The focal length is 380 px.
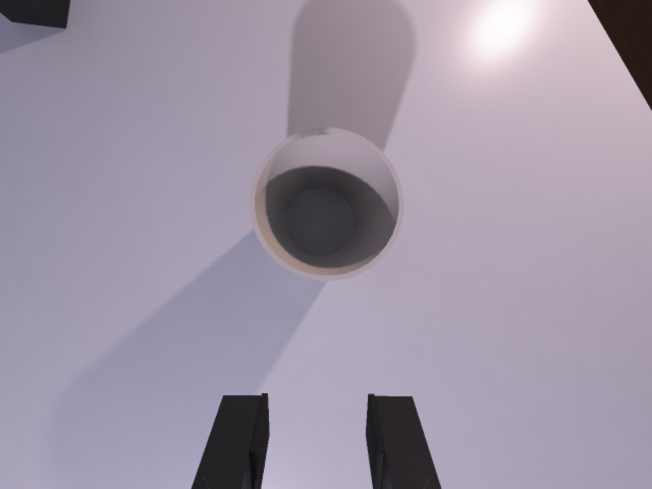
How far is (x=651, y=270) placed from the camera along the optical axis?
0.33 m

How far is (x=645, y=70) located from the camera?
117.0cm

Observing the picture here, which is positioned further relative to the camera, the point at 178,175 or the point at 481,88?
the point at 481,88

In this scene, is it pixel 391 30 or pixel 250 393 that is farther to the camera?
pixel 391 30

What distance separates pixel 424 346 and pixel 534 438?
0.12m

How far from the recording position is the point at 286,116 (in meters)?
0.32

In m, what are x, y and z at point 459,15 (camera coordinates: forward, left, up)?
(0.335, -0.117, 0.200)

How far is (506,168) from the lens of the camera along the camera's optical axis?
1.082 feet

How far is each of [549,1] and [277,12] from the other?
24.1 centimetres

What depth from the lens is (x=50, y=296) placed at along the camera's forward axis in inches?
11.85

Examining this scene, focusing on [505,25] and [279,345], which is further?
[505,25]

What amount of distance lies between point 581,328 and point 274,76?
336 mm

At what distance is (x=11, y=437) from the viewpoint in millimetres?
294

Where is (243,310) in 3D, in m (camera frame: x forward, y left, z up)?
(0.309, 0.066, -0.053)

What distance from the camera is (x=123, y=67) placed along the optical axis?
315mm

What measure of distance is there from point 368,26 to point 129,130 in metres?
0.22

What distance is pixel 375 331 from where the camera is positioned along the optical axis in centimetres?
31.5
